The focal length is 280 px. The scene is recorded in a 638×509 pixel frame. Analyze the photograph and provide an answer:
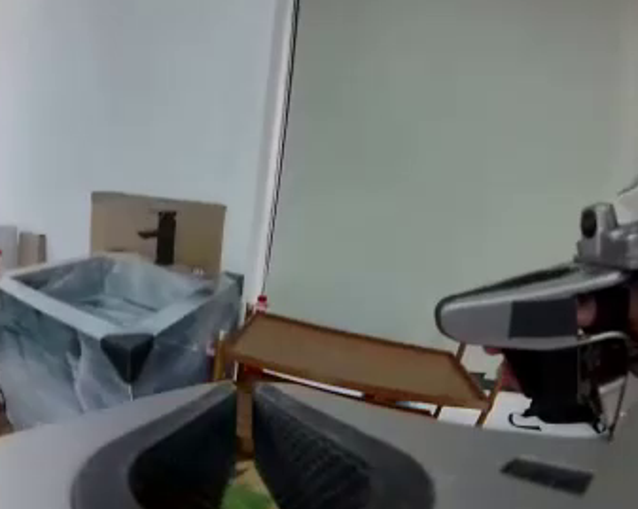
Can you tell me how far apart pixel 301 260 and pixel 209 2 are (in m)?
1.008

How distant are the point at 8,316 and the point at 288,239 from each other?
895mm

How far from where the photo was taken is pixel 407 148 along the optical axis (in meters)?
0.991

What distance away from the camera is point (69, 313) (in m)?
0.385

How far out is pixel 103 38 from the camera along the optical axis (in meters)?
0.792

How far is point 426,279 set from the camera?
3.485 ft

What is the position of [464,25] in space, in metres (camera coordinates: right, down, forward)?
(0.598, -0.837, 0.895)

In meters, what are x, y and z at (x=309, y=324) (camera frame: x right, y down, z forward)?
(-0.026, 0.226, 0.920)

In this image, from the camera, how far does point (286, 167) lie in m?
1.020

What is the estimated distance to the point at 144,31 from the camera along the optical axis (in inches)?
30.66

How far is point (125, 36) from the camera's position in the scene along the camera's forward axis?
787 mm

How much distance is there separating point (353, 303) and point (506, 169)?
74.8cm

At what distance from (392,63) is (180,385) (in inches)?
47.15

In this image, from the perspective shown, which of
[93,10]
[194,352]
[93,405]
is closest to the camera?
[93,405]

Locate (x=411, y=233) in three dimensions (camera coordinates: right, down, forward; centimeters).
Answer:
(33.3, -7.2, 103.9)

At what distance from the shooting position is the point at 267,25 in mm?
750

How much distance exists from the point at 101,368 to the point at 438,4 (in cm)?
150.5

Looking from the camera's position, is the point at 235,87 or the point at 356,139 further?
the point at 356,139

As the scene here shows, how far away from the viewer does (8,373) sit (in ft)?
1.372

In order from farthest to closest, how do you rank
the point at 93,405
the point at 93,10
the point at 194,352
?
the point at 93,10
the point at 194,352
the point at 93,405

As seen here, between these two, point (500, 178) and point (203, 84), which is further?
point (500, 178)

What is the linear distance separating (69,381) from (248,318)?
532mm

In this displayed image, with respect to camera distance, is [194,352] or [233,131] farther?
[233,131]
